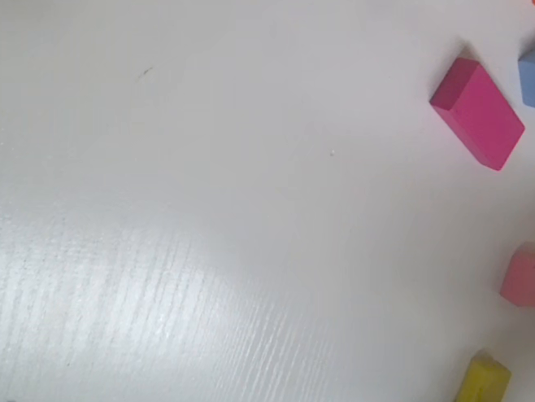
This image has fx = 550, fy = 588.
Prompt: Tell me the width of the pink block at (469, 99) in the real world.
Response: 34 mm

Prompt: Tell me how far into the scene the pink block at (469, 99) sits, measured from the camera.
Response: 276 mm

